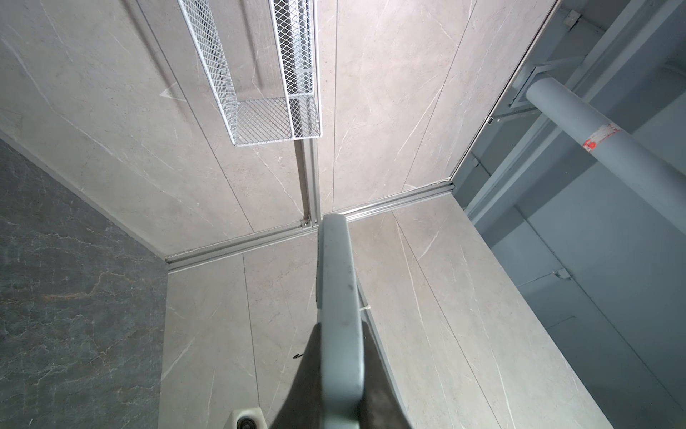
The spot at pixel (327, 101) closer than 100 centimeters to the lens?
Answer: yes
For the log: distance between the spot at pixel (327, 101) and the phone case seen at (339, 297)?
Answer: Roughly 45.1 centimeters.
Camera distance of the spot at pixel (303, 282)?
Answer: 69.5 centimeters from the camera.
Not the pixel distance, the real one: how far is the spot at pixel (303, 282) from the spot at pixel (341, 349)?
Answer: Estimated: 66.2 centimeters.
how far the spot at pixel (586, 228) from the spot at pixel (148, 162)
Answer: About 324.0 centimeters apart.
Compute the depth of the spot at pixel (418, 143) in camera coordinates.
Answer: 66.9 centimeters.
